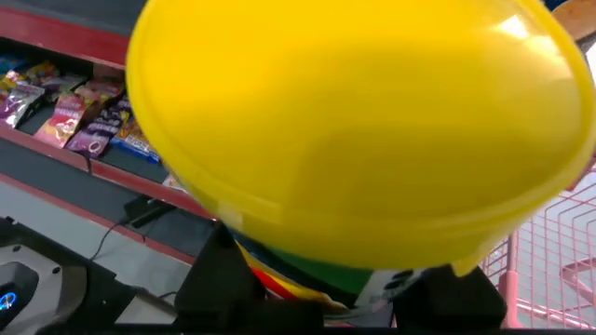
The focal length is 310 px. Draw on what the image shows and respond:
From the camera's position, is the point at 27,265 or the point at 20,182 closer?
the point at 27,265

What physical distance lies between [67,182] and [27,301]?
111.0 cm

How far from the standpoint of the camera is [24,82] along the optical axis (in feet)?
3.088

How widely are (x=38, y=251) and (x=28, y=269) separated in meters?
0.021

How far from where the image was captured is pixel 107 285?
0.332 m

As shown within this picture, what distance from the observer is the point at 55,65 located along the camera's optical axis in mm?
1016

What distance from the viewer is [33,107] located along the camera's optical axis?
2.926ft

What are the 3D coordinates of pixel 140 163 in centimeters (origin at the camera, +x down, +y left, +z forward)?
(-1.1, 39.6, 77.6)

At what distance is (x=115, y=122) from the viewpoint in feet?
2.780

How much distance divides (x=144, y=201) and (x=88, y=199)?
236mm

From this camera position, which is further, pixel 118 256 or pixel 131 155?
pixel 118 256

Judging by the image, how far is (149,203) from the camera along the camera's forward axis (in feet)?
3.716

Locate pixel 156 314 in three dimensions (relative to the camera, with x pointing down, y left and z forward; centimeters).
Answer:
(14.3, 13.6, 29.7)

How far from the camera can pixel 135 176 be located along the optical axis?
0.763m

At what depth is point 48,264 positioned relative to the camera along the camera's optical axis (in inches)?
13.10

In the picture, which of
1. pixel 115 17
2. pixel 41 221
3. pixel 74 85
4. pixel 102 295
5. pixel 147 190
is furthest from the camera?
pixel 41 221

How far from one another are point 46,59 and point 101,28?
0.915 meters

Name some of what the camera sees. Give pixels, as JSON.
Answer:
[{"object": "yellow-lidded chip can", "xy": [358, 121]}]
